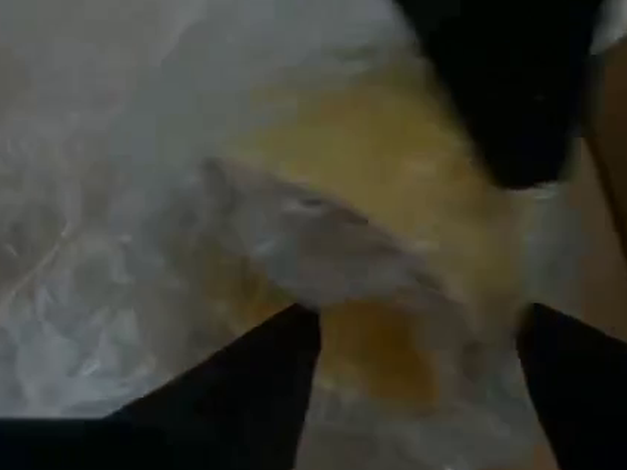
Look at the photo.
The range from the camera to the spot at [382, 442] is 14.1 centimeters.
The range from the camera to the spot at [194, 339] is 14.3 centimeters.
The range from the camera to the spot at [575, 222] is 21.7 centimeters.
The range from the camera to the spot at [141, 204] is 15.6 centimeters.
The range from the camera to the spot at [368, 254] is 8.9 centimeters.
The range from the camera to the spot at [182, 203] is 16.1 centimeters.
